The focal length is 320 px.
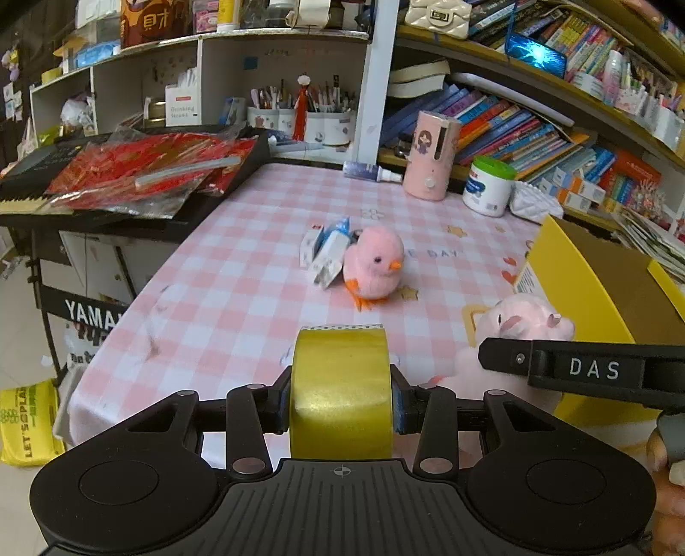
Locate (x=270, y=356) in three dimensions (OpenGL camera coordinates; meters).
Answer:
(-0.067, -0.056, -0.282)

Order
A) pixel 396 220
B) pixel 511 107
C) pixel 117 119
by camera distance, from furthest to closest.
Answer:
pixel 117 119
pixel 511 107
pixel 396 220

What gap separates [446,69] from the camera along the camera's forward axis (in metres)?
0.541

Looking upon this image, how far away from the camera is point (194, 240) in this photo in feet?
1.336

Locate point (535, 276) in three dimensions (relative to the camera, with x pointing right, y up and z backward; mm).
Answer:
(238, 24, -349)

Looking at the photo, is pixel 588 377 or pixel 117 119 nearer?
pixel 588 377

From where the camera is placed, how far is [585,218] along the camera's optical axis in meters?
0.645

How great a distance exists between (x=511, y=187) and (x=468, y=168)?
161mm

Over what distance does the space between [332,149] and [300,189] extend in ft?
0.937

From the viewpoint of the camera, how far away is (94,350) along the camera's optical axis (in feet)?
3.000

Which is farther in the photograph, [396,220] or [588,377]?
[396,220]

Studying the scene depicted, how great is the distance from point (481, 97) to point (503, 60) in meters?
0.126

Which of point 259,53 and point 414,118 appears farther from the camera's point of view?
point 259,53

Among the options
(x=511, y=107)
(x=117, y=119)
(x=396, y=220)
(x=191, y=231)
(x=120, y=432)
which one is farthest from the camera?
(x=117, y=119)

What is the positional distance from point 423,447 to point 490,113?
0.774 meters

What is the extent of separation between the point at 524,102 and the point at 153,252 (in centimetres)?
118.7

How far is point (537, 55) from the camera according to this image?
1.516 feet

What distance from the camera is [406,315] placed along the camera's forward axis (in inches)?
13.50

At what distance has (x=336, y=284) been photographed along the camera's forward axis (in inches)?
14.49

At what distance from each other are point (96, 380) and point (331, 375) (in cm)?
25.2

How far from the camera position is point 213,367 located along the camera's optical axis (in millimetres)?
264

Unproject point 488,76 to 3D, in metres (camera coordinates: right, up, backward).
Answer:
(0.338, 0.514, -0.565)

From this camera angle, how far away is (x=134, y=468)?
2.00 inches
